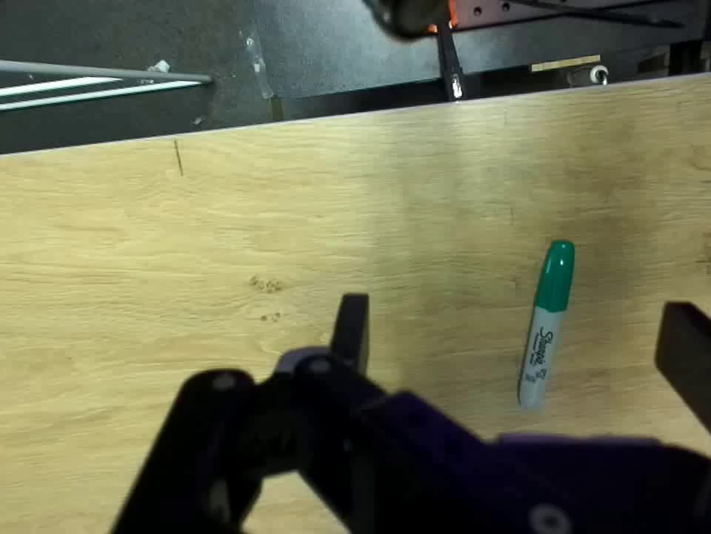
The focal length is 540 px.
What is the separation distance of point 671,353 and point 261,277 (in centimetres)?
32.8

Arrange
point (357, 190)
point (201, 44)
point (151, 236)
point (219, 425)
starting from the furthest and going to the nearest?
point (201, 44) → point (151, 236) → point (357, 190) → point (219, 425)

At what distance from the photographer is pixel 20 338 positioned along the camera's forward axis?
474 millimetres

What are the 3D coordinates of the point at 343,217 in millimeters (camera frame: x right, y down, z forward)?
(-9, -37, 409)

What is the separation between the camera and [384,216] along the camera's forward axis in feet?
1.33

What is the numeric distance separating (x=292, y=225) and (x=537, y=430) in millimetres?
262

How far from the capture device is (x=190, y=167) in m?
0.41

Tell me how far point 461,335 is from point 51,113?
1.28 m

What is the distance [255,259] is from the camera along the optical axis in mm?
427

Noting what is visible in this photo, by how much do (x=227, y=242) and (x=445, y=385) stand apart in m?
0.21

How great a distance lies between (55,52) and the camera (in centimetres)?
130.5

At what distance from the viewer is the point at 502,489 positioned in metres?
0.07

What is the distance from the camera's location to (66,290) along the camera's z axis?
45.5 cm

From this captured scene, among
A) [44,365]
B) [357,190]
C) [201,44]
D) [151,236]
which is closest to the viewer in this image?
[357,190]

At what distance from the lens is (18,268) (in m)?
0.45

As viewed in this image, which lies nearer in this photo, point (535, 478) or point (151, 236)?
point (535, 478)

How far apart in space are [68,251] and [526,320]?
36.2cm

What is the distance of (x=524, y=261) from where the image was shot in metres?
0.40

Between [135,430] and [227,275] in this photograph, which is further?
[135,430]

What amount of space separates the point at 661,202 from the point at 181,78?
3.427ft

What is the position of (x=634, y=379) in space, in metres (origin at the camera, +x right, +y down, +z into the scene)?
(0.225, 0.091, 0.421)

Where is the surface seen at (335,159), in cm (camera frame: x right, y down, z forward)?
(-1.4, -7.8, 39.6)

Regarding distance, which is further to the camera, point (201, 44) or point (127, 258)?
point (201, 44)
